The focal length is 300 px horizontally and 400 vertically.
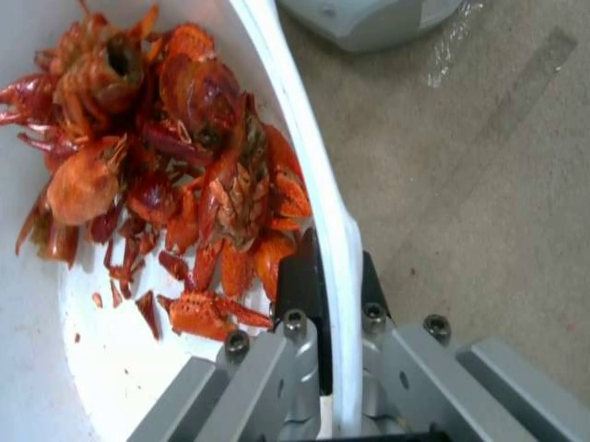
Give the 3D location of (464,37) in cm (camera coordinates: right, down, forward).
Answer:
(35.1, -28.4, 61.4)

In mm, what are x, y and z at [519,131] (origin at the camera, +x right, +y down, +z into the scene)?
(456, -135, 602)

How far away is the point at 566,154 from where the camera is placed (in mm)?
585

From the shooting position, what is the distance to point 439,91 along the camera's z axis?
25.05 inches

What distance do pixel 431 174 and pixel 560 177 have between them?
9.41 inches

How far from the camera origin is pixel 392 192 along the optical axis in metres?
0.68

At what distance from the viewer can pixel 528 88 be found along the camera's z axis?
1.940ft

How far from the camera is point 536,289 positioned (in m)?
0.62

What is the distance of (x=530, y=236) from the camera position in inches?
24.19

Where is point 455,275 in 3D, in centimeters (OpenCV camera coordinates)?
(35.6, 9.1, 66.0)

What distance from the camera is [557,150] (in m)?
0.59

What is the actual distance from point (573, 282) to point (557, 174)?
17.0 centimetres

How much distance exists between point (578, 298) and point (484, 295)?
0.563 feet

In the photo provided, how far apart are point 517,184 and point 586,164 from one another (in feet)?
0.39

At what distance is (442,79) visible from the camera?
632 millimetres

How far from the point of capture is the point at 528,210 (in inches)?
24.08

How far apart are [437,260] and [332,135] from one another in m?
0.32

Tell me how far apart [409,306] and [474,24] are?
47.0 centimetres
